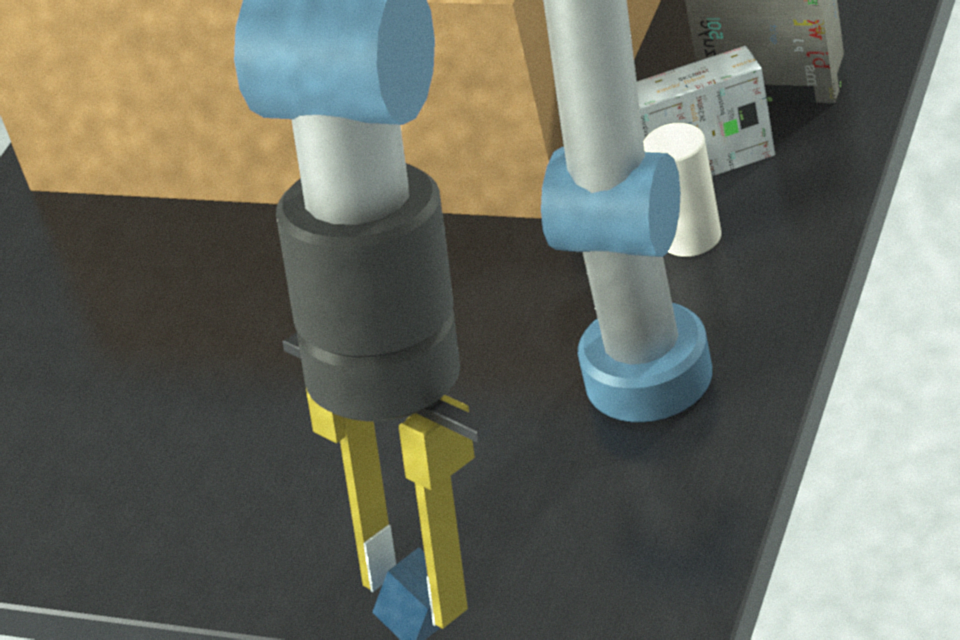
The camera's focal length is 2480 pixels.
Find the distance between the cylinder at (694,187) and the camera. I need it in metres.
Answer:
1.52
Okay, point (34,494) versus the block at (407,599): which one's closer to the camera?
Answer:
block at (407,599)
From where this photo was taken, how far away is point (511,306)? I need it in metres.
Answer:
1.56
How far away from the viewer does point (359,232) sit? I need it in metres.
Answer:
1.02
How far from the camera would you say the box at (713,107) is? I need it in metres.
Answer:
1.58
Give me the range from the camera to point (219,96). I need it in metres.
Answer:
1.63
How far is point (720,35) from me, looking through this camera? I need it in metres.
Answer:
1.64
